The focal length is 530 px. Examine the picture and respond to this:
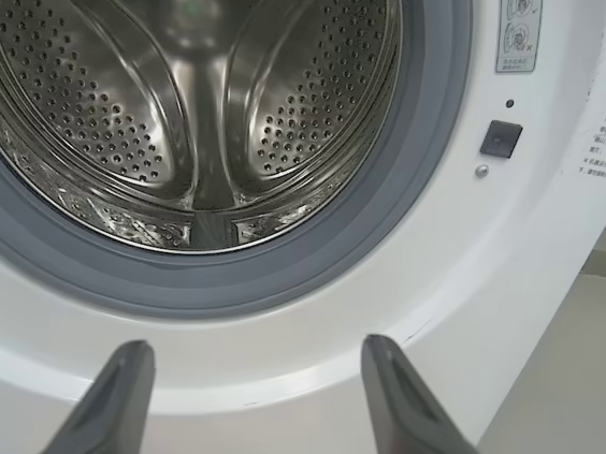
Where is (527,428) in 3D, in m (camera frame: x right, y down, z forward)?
(0.354, 0.317, 0.795)

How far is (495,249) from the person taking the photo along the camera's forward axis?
0.375 meters

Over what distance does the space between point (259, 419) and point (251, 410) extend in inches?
0.48

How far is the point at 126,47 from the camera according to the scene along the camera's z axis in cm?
62.6

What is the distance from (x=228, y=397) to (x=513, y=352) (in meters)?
0.230

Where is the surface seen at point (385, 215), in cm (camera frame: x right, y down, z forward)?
(5.6, -0.6, 36.0)

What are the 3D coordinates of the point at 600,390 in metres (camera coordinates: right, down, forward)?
(0.542, 0.297, 0.932)

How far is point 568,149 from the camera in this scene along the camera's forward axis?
1.118 feet

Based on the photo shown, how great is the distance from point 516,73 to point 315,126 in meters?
0.348

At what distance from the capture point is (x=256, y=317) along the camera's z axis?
1.269 ft

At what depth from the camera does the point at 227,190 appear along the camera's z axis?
2.369 ft

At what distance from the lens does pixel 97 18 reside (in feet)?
1.993

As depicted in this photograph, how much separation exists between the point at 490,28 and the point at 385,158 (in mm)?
93

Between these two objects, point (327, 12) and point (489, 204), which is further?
point (327, 12)

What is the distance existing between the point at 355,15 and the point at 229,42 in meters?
0.146

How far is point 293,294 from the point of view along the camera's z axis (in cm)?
38.0

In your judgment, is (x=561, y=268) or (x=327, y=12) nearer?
(x=561, y=268)

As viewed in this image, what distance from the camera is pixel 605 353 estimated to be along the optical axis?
1056mm

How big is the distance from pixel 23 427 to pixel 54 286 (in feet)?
0.415

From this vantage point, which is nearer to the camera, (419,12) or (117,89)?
(419,12)

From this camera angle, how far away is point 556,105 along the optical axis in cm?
34.0
